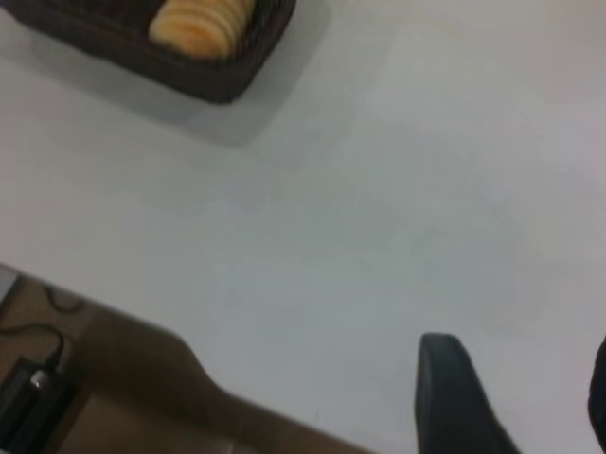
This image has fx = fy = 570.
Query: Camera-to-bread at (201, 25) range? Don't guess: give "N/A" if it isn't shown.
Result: approx. 42.9 centimeters
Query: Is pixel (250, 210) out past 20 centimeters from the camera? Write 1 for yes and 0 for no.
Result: 1
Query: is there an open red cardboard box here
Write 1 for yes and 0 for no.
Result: 0
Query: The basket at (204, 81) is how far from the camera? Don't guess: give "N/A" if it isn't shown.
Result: approx. 43.3 centimeters
